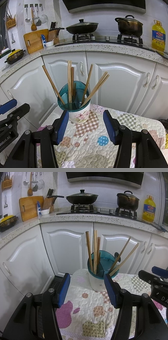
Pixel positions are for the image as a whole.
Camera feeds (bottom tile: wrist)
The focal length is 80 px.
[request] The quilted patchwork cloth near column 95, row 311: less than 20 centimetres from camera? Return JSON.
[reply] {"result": false}
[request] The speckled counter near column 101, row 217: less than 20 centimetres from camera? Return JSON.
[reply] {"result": false}
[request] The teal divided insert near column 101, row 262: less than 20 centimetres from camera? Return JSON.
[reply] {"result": false}
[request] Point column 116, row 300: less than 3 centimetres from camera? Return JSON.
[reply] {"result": false}
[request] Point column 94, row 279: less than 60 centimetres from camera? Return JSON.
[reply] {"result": true}
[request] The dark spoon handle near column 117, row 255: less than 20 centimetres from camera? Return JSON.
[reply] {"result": false}
